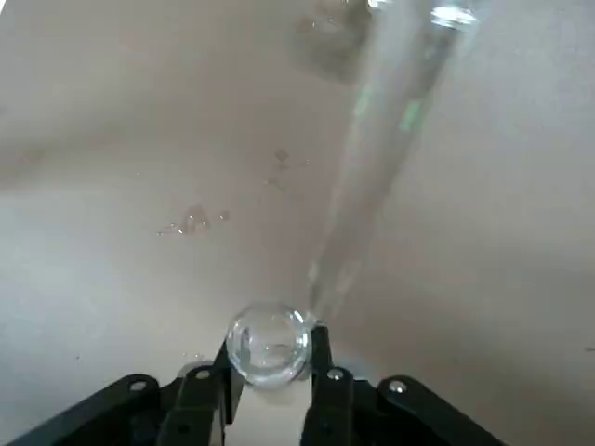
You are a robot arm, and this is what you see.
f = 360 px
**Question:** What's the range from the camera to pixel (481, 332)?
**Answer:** 29.5 cm

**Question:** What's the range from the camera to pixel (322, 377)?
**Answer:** 10.7 cm

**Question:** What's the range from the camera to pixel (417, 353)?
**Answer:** 30.0 cm

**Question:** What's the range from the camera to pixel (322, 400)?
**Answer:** 9.3 cm

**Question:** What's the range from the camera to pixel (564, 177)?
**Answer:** 29.6 cm

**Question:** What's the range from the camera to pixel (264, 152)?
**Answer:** 33.3 cm

